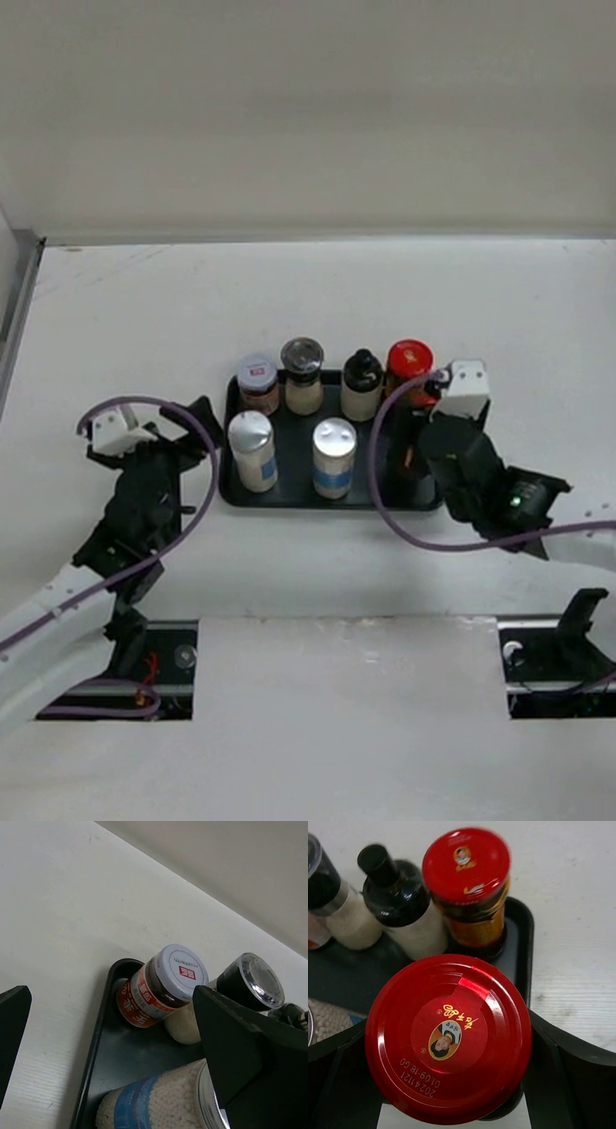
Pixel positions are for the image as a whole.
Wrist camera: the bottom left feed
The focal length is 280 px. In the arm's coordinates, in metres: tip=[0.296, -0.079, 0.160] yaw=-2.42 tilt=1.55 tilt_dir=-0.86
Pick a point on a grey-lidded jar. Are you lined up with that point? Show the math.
Grey-lidded jar: at (164, 986)
Where the gripper would land, going straight down: (28, 1067)
Error right in the picture ≈ 0.092 m
Error up in the picture ≈ 0.067 m
Picture right, in the arm's axes = (cos(yaw), sin(yaw)) = (cos(-2.42), sin(-2.42)) = (-0.751, -0.661)
Picture up, in the arm's axes = (-sin(yaw), cos(yaw)) = (0.661, -0.751)
Move = error right * picture right + error up * picture up = 0.092 * (-0.751, -0.661) + 0.067 * (0.661, -0.751) = (-0.025, -0.111) m
Target = tip + move = (0.296, -0.079) + (-0.025, -0.111) = (0.271, -0.190) m
Length of the move = sqrt((-0.025)^2 + (-0.111)^2) = 0.114 m
Lined up (within 0.02 m)? 0.114 >= 0.02, so no
